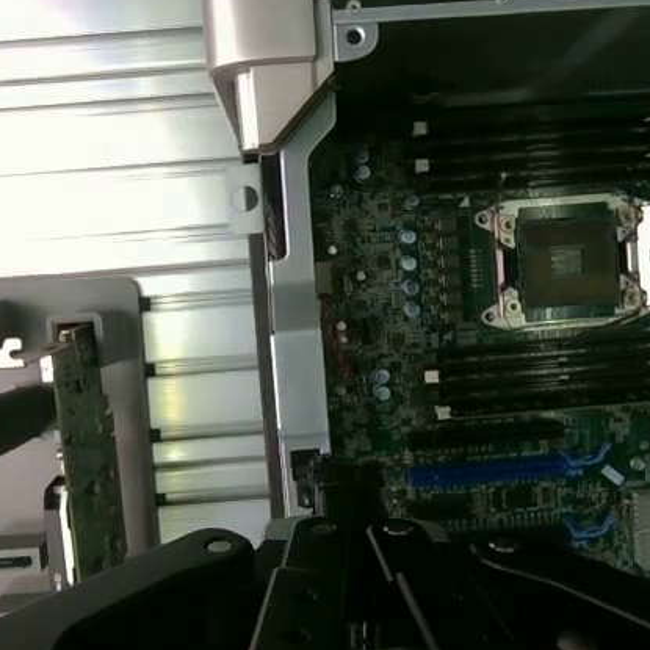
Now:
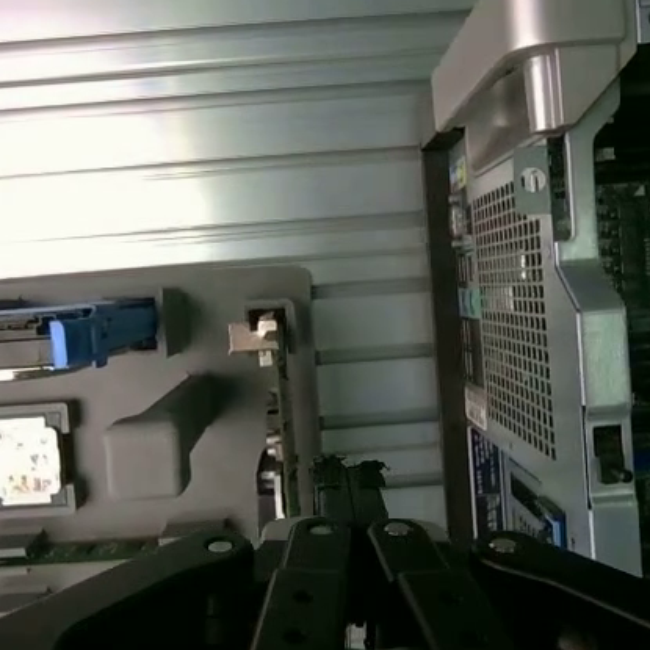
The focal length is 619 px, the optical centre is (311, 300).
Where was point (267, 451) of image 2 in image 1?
[64, 465]
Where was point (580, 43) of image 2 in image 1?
[274, 61]
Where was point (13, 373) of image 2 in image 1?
out of view
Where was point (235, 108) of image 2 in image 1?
[65, 121]
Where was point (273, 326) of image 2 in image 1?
[18, 344]
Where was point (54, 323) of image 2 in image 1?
out of view
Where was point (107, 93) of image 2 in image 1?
out of view
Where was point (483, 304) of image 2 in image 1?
hidden
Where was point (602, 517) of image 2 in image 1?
hidden
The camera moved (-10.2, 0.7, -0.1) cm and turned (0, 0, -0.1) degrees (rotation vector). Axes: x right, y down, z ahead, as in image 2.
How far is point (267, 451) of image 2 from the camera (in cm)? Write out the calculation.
In image 1: (64, 465)
Lens distortion: small
With the camera's turn undone = (64, 465) rotated by (0, 0, 0.1) degrees = (64, 465)
Parallax in x = 64 − 267 = -203 px
Pixels from centre = 64 − 311 = -247 px
Depth = (focal length × move right − pixels from centre × move ahead) ÷ parallax = (619 × (-10.2) − (-247) × (-0.1)) ÷ (-203) = (-6313.8 − 24.7) ÷ (-203) = -6338.5 ÷ (-203) = 31.2 cm
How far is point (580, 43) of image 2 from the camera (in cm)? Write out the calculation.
In image 1: (274, 61)
Lens distortion: small
With the camera's turn undone = (274, 61) rotated by (0, 0, 0.1) degrees = (274, 61)
Parallax in x = 274 − 580 = -306 px
Pixels from centre = 274 − 311 = -37 px
Depth = (focal length × move right − pixels from centre × move ahead) ÷ parallax = (619 × (-10.2) − (-37) × (-0.1)) ÷ (-306) = (-6313.8 − 3.7) ÷ (-306) = -6317.5 ÷ (-306) = 20.6 cm
